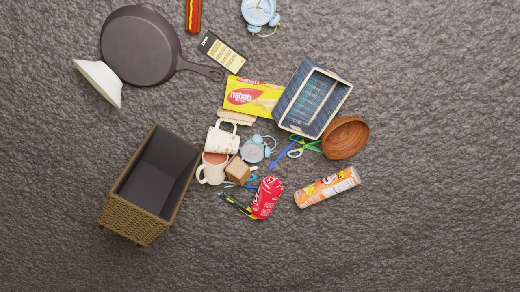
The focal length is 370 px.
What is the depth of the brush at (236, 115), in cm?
109.9
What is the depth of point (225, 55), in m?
1.01
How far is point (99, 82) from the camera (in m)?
1.02
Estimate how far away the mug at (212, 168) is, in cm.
118.0
